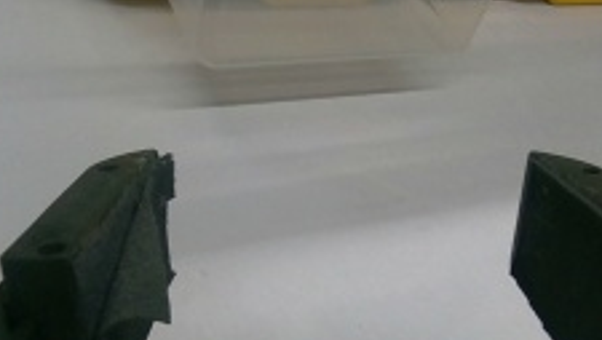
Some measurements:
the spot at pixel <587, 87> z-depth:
11.8 inches
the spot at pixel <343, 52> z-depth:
8.5 inches
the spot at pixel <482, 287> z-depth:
7.3 inches
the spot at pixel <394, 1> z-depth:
8.2 inches
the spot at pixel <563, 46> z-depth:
12.9 inches
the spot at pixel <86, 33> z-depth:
9.5 inches
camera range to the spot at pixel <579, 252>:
3.5 inches
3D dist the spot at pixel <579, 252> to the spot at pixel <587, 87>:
9.5 inches
